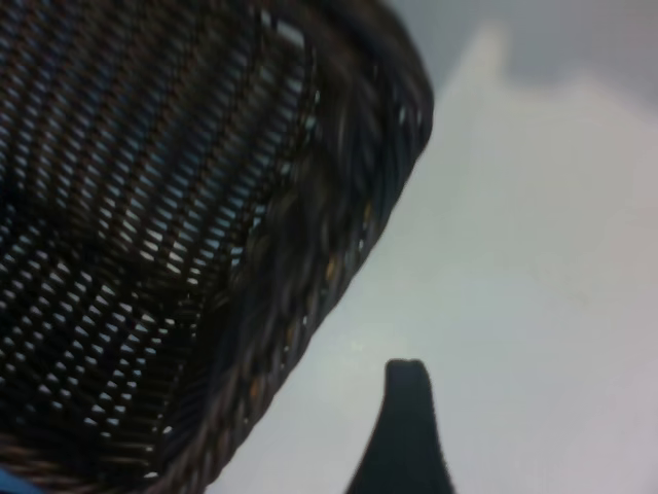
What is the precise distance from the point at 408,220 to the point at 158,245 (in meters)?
0.138

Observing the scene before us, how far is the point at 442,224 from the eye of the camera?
276mm

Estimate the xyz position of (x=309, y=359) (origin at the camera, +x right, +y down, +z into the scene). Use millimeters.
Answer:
(-13, 70, 299)

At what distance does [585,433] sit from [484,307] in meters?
0.082

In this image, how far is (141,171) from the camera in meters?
0.286

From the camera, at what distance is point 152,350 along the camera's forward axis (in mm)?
298

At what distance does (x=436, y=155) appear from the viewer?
273 millimetres

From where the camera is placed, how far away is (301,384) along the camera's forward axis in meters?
0.301

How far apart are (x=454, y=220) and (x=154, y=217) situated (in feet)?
0.532

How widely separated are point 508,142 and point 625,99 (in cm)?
5.5

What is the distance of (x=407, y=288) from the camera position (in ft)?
0.933

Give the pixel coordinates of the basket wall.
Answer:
(339,237)

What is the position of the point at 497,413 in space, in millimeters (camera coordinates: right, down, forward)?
(88, 95, 283)

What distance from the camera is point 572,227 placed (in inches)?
10.46

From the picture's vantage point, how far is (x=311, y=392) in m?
0.301
